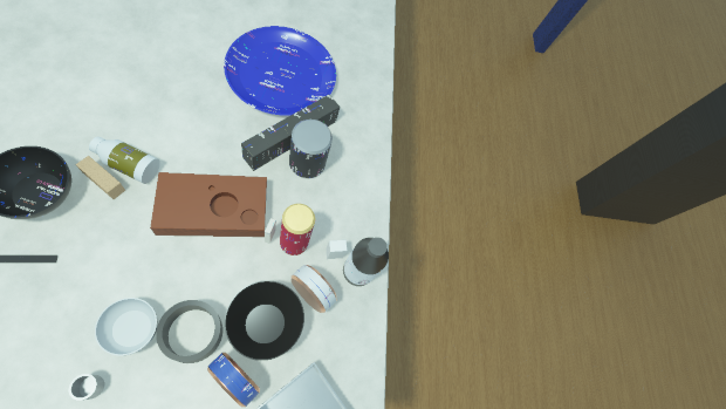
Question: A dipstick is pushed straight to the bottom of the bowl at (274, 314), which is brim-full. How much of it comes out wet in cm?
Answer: 5.5cm.

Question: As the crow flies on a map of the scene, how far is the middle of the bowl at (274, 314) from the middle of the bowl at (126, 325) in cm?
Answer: 20.8cm.

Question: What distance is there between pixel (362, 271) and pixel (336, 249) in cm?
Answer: 8.1cm.

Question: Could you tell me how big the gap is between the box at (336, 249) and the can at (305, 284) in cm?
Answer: 4.6cm.

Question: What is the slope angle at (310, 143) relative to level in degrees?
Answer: 0 deg.

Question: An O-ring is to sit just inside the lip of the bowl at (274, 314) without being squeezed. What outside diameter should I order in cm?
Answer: 12.1cm.

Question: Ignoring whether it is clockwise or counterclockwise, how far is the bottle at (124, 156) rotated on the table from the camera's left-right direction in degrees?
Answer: 24 deg.

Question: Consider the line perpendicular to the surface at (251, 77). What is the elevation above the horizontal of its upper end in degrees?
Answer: 90 deg.

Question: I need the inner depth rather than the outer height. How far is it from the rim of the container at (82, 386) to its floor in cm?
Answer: 3.0cm.

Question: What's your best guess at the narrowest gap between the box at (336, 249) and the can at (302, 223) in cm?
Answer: 3.4cm.

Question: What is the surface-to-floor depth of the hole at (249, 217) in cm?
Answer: 0.6cm.

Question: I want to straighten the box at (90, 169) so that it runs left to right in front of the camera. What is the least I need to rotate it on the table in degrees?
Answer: 38 deg.

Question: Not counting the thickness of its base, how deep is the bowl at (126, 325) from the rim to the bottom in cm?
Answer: 3.1cm.

